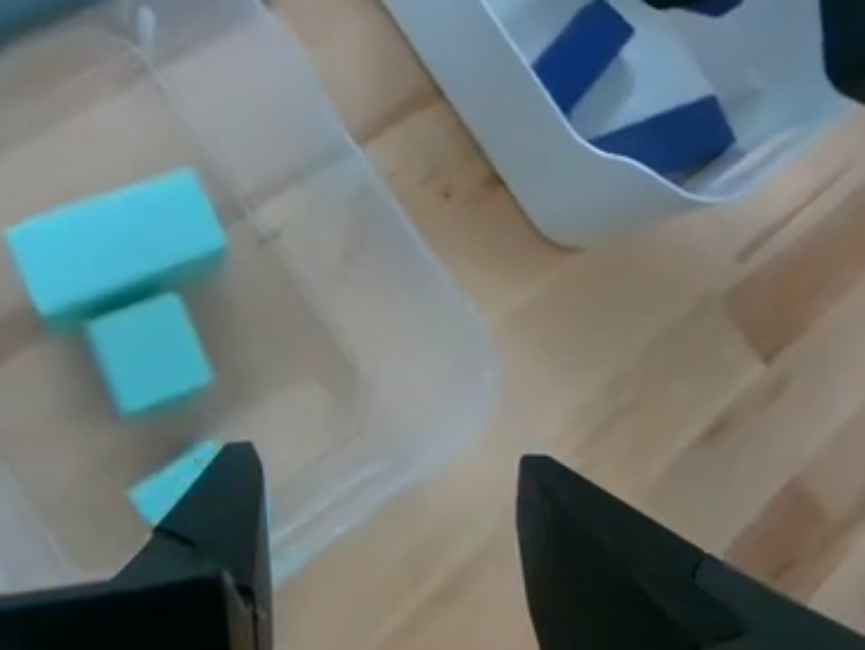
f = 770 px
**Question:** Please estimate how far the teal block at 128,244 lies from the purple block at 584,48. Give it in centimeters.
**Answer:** It comes to 20.5 cm.

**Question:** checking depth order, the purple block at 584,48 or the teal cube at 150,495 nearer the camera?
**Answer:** The teal cube, by the look of it.

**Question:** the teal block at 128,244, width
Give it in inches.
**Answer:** Just about 1.3 in.

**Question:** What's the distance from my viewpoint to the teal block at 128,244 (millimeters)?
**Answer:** Looks like 233 mm.

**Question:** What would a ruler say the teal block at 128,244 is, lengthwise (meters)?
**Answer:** Estimated 0.059 m.

